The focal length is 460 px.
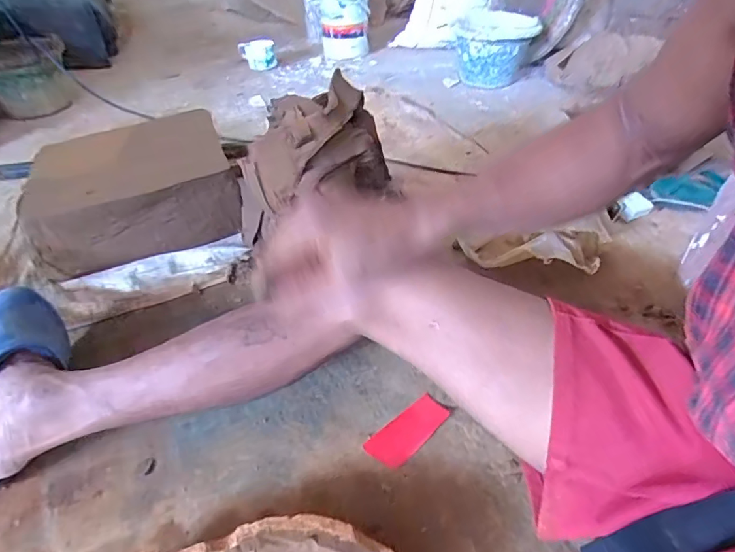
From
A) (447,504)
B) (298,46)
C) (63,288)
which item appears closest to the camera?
(447,504)

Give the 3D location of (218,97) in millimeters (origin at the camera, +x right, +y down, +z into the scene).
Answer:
(-428, -512, 1311)

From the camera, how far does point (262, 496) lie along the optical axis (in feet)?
1.624

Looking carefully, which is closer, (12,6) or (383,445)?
(383,445)

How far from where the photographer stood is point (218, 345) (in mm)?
482

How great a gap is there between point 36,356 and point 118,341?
142 mm

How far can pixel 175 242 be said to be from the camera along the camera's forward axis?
790 millimetres

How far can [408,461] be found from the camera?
1.709 ft

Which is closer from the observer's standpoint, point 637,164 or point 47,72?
point 637,164

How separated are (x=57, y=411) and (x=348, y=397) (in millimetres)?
318

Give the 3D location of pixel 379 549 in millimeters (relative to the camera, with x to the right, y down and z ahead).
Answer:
(11, 242, 403)

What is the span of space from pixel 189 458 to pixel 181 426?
4.7 cm

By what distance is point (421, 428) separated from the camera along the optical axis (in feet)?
1.791

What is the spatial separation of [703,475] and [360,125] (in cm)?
48.9

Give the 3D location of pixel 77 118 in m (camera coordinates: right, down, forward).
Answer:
(-0.781, -0.423, 1.228)

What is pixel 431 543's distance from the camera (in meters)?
0.459

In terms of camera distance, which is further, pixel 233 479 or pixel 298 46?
pixel 298 46

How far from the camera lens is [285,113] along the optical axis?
0.547 meters

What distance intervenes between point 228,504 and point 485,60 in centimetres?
123.6

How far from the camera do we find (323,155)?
559 mm

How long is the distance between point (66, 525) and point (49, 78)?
1237mm

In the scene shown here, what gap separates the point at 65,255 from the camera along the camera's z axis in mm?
718

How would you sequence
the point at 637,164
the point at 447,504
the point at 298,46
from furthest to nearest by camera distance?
the point at 298,46 → the point at 447,504 → the point at 637,164
